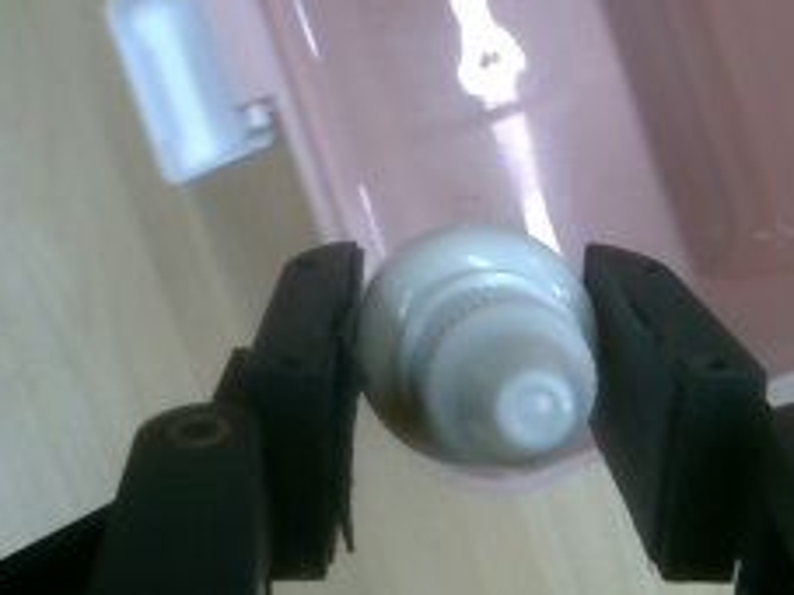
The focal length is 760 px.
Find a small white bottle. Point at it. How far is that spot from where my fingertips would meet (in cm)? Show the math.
Where the fingertips would meet: at (457, 296), depth ≈ 11.2 cm
Small white bottle: at (477, 313), depth ≈ 8.1 cm
Forward = object depth − fingertip depth = 8.1 − 11.2 = -3.1 cm
Right of the fingertips ≈ 0.0 cm
Down from the fingertips ≈ 0.0 cm
Distance = √(forward² + right² + down²) = √((-3.1)² + 0.0² + 0.0²) = 3.1 cm
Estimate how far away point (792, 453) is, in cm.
6.5
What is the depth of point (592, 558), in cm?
29.4
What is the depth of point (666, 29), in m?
0.288
